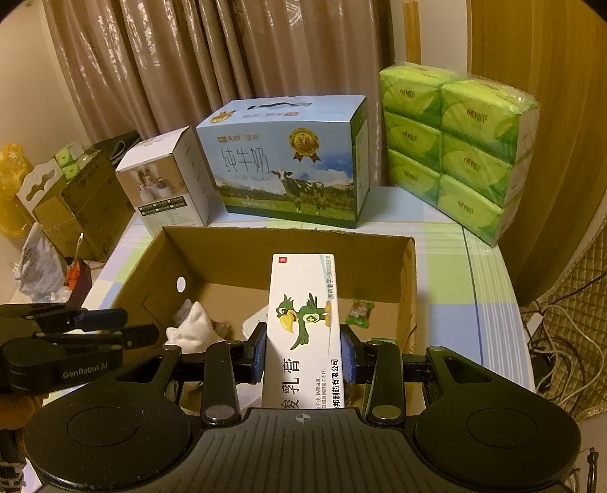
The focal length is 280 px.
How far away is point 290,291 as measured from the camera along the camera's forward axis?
0.146 metres

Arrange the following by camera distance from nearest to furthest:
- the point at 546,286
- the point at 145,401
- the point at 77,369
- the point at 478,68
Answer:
the point at 145,401, the point at 77,369, the point at 478,68, the point at 546,286

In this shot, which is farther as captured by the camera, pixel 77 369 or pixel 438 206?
pixel 438 206

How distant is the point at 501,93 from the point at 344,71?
1.044m

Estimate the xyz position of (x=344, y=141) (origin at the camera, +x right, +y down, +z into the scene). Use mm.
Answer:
(58, -170, 370)

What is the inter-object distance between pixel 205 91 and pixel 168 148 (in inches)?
39.70

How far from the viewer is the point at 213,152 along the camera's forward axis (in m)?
0.466

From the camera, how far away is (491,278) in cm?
37.7

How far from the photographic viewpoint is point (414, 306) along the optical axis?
0.767 feet

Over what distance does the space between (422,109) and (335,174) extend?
0.604ft

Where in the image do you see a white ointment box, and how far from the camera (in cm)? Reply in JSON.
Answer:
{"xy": [304, 325], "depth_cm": 13.3}

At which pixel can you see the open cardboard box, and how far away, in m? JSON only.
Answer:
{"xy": [288, 242], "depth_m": 0.336}

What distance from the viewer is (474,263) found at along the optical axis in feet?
1.318

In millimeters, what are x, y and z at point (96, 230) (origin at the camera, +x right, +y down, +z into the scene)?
(-911, -144, 1008)

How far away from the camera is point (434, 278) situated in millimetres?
398

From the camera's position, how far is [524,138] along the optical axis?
271mm

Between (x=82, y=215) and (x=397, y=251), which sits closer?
(x=397, y=251)

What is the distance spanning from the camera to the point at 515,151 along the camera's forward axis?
0.908ft

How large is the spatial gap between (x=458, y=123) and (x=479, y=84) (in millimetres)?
73
